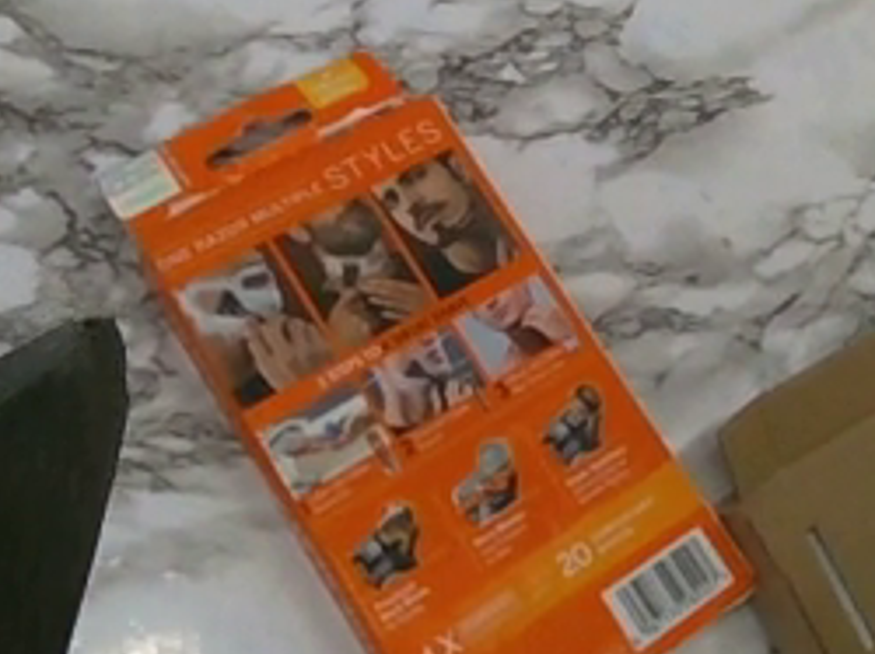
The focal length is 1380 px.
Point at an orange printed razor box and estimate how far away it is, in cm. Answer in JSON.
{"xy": [498, 515], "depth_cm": 37.4}
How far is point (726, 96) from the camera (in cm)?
47.8
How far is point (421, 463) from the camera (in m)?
0.37
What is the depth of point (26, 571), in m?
0.12
